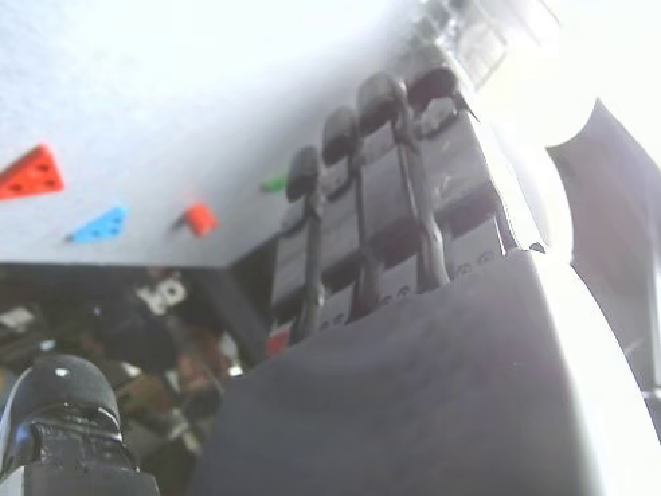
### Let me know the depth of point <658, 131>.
511 millimeters

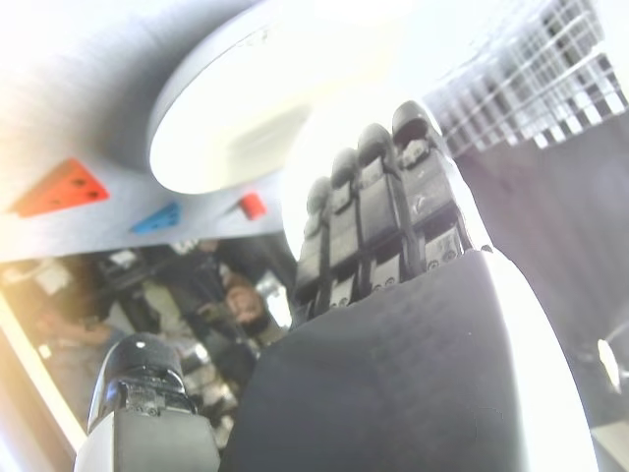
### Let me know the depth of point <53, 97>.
142 millimeters

